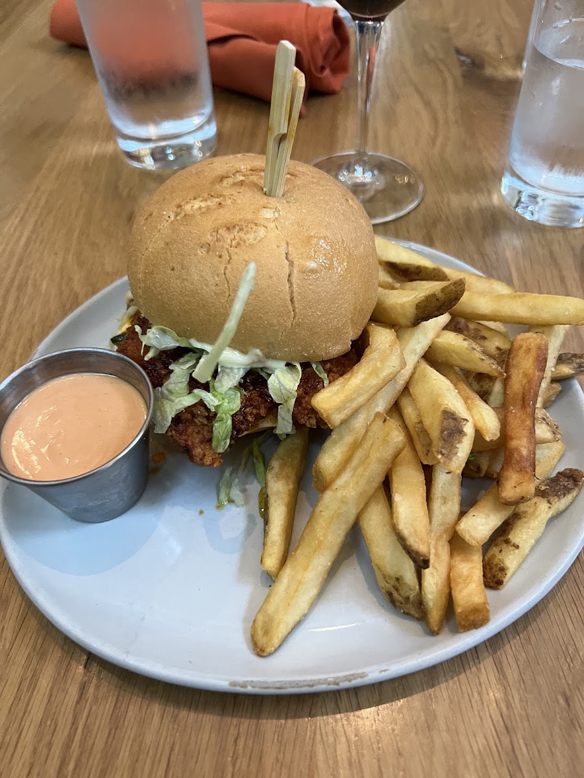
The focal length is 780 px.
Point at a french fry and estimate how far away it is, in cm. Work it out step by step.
Pixel: (324, 534)
Edges: (256, 651), (392, 423)
Apparent size = √((392 − 256)² + (651 − 423)²) = 265 px
Real size ≈ 10.2 cm
Distance = focal length × real size ÷ apparent size = 780 × 10.2 ÷ 265 = 30.0 cm
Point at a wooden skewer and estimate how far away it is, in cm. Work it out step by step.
Pixel: (283, 118)
Edges: (273, 196), (291, 43)
Apparent size = √((291 − 273)² + (196 − 43)²) = 154 px
Real size ≈ 5.9 cm
Distance = focal length × real size ÷ apparent size = 780 × 5.9 ÷ 154 = 29.9 cm
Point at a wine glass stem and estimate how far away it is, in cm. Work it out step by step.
Pixel: (365, 76)
Edges: (359, 159), (369, 20)
Apparent size = √((369 − 359)² + (159 − 20)²) = 139 px
Real size ≈ 8.5 cm
Distance = focal length × real size ÷ apparent size = 780 × 8.5 ÷ 139 = 47.7 cm
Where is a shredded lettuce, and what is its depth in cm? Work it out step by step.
Pixel: (227, 327)
Edges: (201, 382), (254, 262)
Apparent size = √((254 − 201)² + (382 − 262)²) = 131 px
Real size ≈ 4.5 cm
Distance = focal length × real size ÷ apparent size = 780 × 4.5 ÷ 131 = 26.8 cm
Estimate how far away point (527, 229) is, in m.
0.50
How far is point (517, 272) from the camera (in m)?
0.47
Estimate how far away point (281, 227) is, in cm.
32.2
